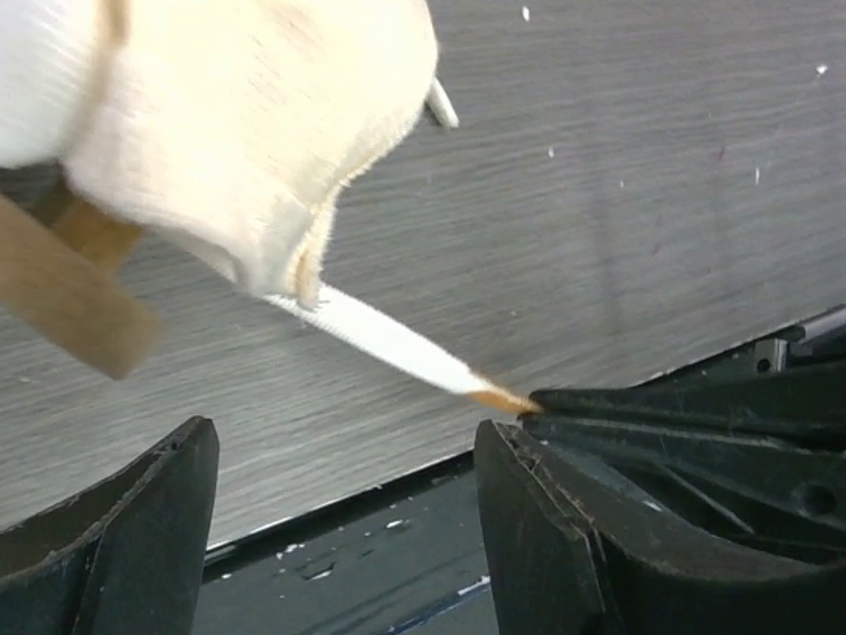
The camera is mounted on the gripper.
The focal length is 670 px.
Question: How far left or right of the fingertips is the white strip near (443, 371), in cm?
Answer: 2.7 cm to the right, approximately.

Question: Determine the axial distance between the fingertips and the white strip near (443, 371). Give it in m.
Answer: Around 0.047 m to go.

